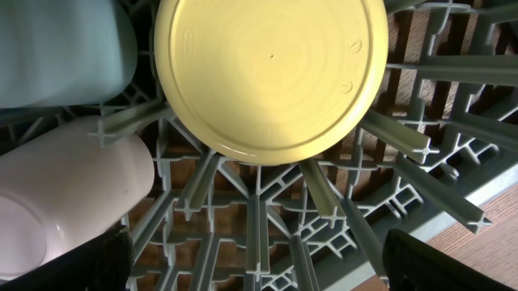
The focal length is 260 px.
the yellow bowl at column 270, row 64 in-plane fingertip correction ... right 0.6 cm; up 5.6 cm
forward reach from fingertips to the yellow bowl at column 270, row 64 ... 4.1 cm
